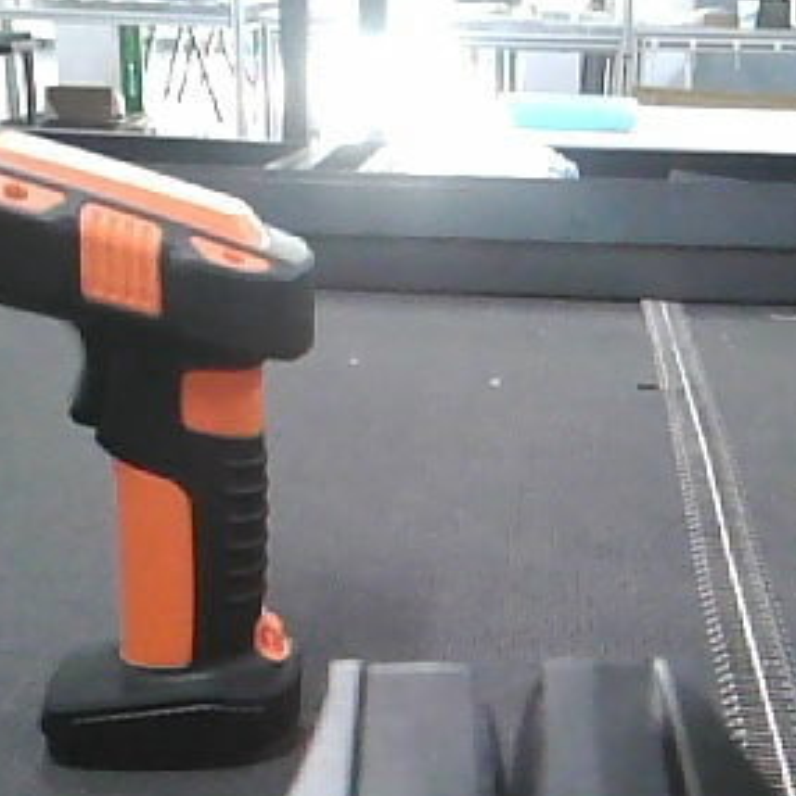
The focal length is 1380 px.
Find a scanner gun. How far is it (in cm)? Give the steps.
Position in the image: (157, 468)
Endpoints: (122, 162), (149, 763)
Size in pixels = sqrt((149 - 122)^2 + (763 - 162)^2) = 602 px
Physical size ≈ 17.6 cm
Distance = focal length * physical size / size in pixels = 1380 * 17.6 / 602 = 40.3 cm
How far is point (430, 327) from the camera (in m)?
0.909
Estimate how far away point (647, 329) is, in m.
0.911
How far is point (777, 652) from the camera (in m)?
0.494
